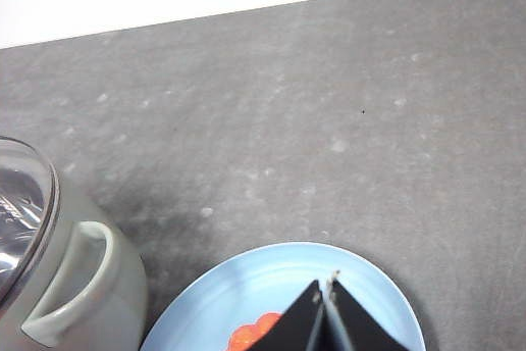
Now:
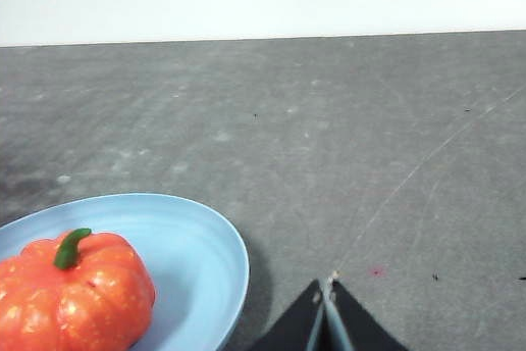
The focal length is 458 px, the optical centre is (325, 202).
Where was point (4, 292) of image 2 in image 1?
out of view
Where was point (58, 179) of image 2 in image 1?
[202, 211]
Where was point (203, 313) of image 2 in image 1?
out of view
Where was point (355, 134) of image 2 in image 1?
[476, 131]
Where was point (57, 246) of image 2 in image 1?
hidden
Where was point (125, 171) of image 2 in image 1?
[260, 198]
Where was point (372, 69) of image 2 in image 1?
[475, 31]
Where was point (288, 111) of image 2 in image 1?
[397, 103]
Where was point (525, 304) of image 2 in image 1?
out of view
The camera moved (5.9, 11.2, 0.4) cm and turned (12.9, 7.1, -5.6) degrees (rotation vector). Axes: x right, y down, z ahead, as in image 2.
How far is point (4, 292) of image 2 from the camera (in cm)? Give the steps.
In image 1: out of view, so can't triangulate
Estimated depth ~ 21.8 cm
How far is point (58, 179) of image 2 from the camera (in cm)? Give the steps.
In image 1: (202, 211)
Lens distortion: small
With the camera's turn undone = (202, 211) rotated by (-12.9, -7.1, 5.6) degrees = (129, 303)
Shift in y = 303 - 179 = 124 px
Pixels from centre = 303 - 202 = 101 px
Depth = (focal length * move down - pixels from centre * move ahead) / shift = (458 * 11.2 - 101 * 0.4) / 124 = (5129.6 - 40.4) / 124 = 5089.2 / 124 = 41.0 cm
